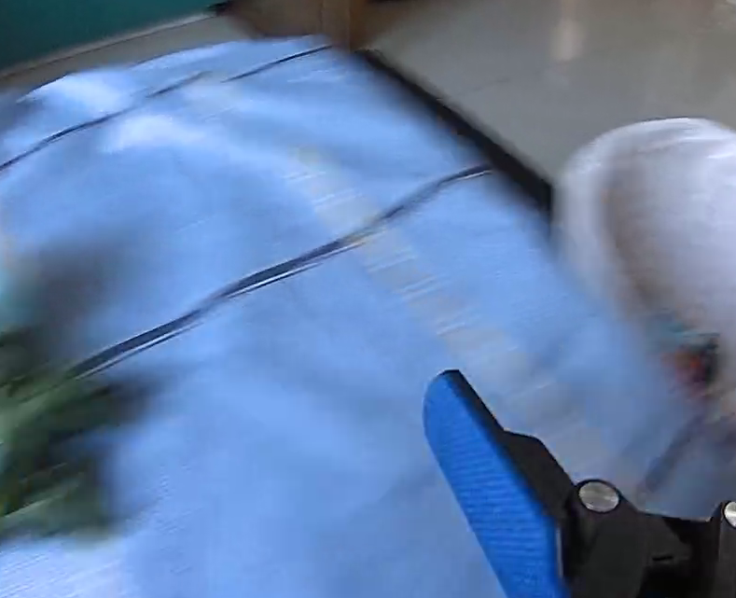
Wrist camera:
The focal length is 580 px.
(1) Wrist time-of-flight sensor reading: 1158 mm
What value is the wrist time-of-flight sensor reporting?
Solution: The wrist time-of-flight sensor is reporting 1158 mm.
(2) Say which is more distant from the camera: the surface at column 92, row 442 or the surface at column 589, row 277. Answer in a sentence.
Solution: Between the surface at column 92, row 442 and the surface at column 589, row 277, the object deeper in the scene is the surface at column 589, row 277.
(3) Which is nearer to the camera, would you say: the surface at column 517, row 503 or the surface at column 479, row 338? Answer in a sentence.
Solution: When the surface at column 517, row 503 and the surface at column 479, row 338 are compared by distance to the camera, the closer is the surface at column 517, row 503.
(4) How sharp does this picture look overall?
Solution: Blurry, with motion blur
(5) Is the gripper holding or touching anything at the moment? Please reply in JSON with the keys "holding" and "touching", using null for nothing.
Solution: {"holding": null, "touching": null}
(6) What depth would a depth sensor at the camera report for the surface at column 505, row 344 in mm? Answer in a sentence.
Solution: Along the camera's viewing axis, the surface at column 505, row 344 is 212mm out.
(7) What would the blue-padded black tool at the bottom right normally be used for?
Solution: Gripping and picking up objects
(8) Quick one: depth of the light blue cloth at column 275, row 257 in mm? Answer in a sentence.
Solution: The range from the camera to the light blue cloth at column 275, row 257 is 233mm.
